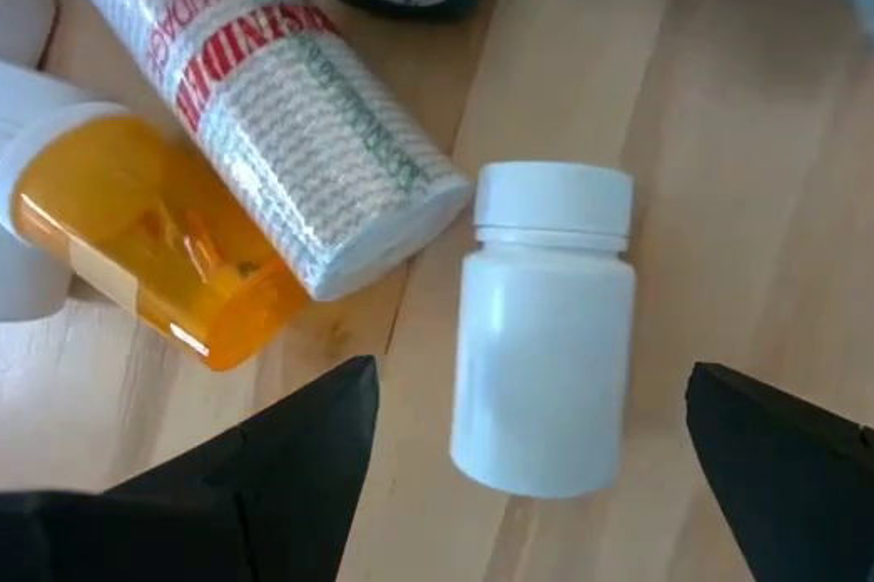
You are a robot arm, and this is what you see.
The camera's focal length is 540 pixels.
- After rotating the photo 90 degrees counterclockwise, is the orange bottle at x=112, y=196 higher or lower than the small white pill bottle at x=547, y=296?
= lower
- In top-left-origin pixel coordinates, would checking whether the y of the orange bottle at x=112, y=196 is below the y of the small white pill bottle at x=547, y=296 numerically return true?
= yes
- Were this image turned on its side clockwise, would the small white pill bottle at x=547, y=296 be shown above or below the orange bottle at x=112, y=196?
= below
